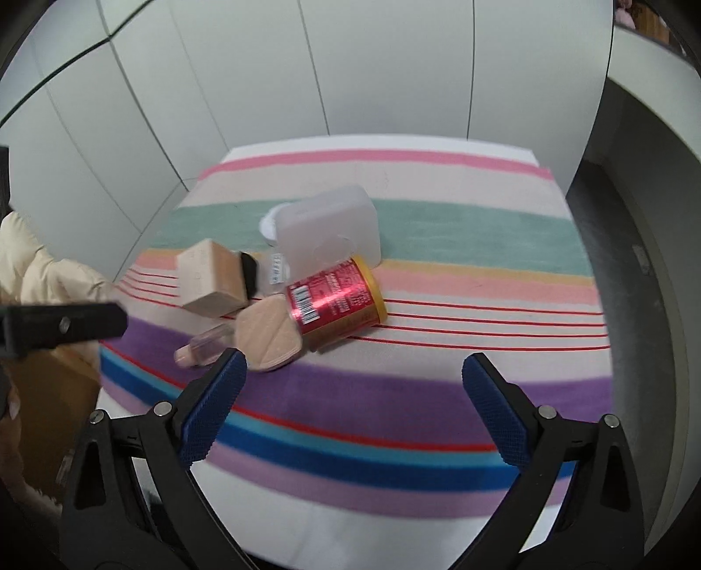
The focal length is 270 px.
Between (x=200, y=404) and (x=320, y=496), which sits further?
(x=320, y=496)

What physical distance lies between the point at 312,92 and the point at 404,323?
689 mm

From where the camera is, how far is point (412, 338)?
214 millimetres

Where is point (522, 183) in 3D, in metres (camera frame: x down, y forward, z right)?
(-0.147, 0.303, 0.251)

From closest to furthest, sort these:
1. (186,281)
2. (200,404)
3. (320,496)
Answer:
1. (200,404)
2. (320,496)
3. (186,281)

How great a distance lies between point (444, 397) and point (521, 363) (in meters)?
0.078

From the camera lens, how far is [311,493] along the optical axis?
156 mm

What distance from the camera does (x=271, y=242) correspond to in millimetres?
276

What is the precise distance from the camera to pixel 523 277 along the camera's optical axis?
233 mm

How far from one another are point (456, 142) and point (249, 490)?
513 mm

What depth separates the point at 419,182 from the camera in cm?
31.3

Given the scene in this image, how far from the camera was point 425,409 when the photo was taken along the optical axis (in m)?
0.183

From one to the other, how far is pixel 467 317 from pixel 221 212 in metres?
0.316

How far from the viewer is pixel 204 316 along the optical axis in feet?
0.795

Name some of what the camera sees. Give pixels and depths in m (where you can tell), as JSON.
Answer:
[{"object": "small bottle", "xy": [204, 349], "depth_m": 0.214}, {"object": "red can", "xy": [338, 303], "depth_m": 0.184}, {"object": "striped cloth", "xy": [438, 395], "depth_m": 0.187}, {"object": "box", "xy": [210, 281], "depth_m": 0.204}, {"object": "clear tub", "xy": [329, 233]}]

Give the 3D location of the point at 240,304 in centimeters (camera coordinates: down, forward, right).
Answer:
(1.7, 23.5, -10.0)

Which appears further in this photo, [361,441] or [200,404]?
[361,441]

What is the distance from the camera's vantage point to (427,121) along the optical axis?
23.75 inches
